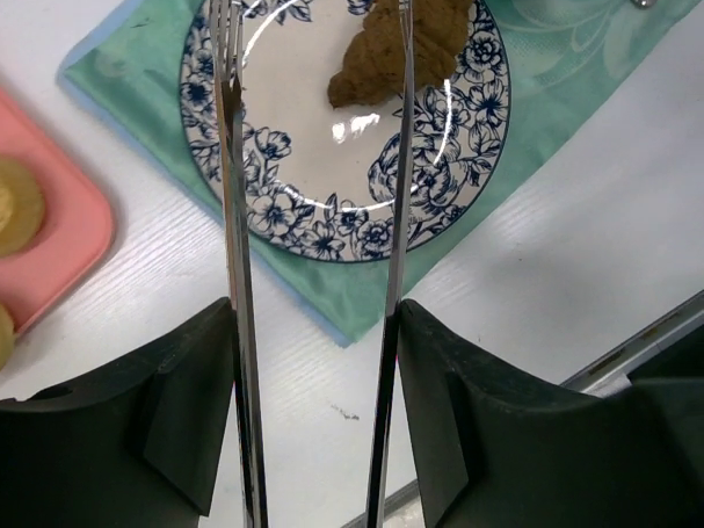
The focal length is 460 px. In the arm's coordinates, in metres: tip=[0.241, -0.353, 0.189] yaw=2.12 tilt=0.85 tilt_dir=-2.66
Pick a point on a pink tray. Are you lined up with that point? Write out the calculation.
Pink tray: pixel (27, 281)
Spot straight below the gripper: (309, 269)
Offset right in the picture: about -0.193 m
Offset up in the picture: about -0.007 m
Picture right, in the arm's axes = (cos(yaw), sin(yaw)) = (cos(2.12), sin(2.12)) = (-0.522, 0.853)
Picture up, in the arm's axes = (-sin(yaw), cos(yaw)) = (-0.853, -0.522)
Move = offset right * picture right + offset up * picture up = -0.193 * (-0.522, 0.853) + (-0.007) * (-0.853, -0.522) = (0.107, -0.161) m
New position = tip + move = (0.241, -0.353) + (0.107, -0.161) = (0.348, -0.514) m
Distance to move = sqrt(0.107^2 + (-0.161)^2) = 0.193 m
Lined up (within 0.02 m)? 0.193 >= 0.02, so no
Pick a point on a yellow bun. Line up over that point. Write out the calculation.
Yellow bun: pixel (1, 194)
Spot straight below the gripper: (309, 269)
Offset right in the picture: about -0.183 m
Offset up in the picture: about 0.049 m
Picture right, in the arm's axes = (cos(yaw), sin(yaw)) = (cos(2.12), sin(2.12)) = (-0.522, 0.853)
Picture up, in the arm's axes = (-sin(yaw), cos(yaw)) = (-0.853, -0.522)
Move = offset right * picture right + offset up * picture up = -0.183 * (-0.522, 0.853) + 0.049 * (-0.853, -0.522) = (0.054, -0.182) m
New position = tip + move = (0.241, -0.353) + (0.054, -0.182) = (0.295, -0.535) m
Distance to move = sqrt(0.054^2 + (-0.182)^2) = 0.190 m
Lined up to begin with (within 0.02 m)? 0.190 >= 0.02, so no
